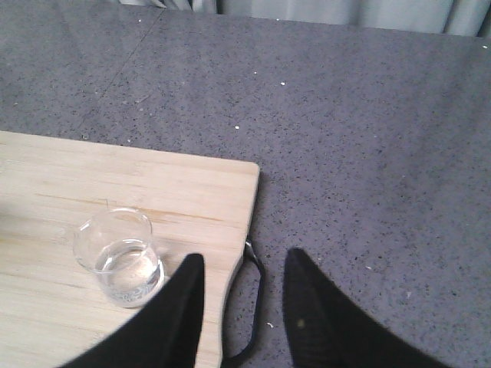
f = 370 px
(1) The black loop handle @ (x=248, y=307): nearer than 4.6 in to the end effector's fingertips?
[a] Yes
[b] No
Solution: [b]
